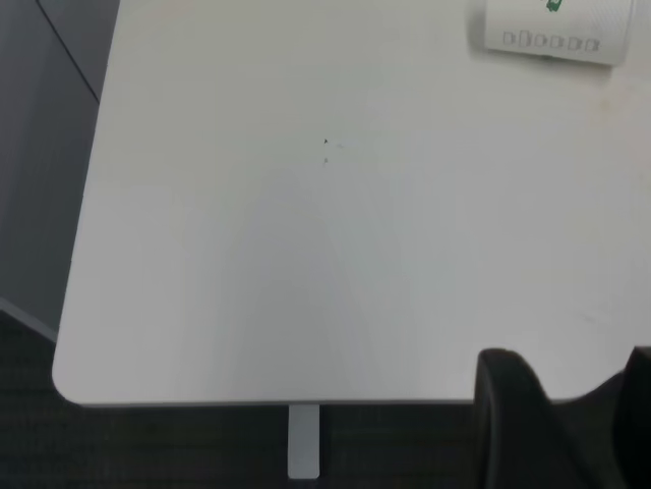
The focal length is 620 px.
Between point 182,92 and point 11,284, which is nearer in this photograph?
point 182,92

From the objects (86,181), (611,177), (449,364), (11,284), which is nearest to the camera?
(449,364)

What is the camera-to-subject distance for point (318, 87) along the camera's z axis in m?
0.60

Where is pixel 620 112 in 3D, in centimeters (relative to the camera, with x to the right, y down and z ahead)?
(25.5, -12.4, 55.7)

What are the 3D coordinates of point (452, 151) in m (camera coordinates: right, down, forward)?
(0.106, -0.090, 0.556)

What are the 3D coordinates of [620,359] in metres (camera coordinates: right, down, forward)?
(0.215, 0.080, 0.470)

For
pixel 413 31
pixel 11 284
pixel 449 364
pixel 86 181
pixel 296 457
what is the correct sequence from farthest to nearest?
pixel 296 457 → pixel 11 284 → pixel 413 31 → pixel 86 181 → pixel 449 364

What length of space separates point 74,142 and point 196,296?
669 mm

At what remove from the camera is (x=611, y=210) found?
519 millimetres

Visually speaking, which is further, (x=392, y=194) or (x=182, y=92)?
(x=182, y=92)

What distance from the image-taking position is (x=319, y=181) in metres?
0.56

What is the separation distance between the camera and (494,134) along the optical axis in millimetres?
559

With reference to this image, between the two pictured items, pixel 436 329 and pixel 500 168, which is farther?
pixel 500 168

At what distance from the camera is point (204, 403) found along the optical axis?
48.8cm

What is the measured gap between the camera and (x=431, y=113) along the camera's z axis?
57.4cm

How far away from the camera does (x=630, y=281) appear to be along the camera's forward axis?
0.49m

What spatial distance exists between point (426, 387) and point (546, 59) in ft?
1.09

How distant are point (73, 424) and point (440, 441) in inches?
29.41

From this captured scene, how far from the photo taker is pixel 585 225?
516 millimetres

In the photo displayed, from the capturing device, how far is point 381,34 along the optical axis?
617mm

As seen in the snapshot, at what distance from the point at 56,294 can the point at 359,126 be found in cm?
66.9

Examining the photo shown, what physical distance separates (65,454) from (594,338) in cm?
113.7

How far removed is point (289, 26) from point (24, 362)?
106.5 cm
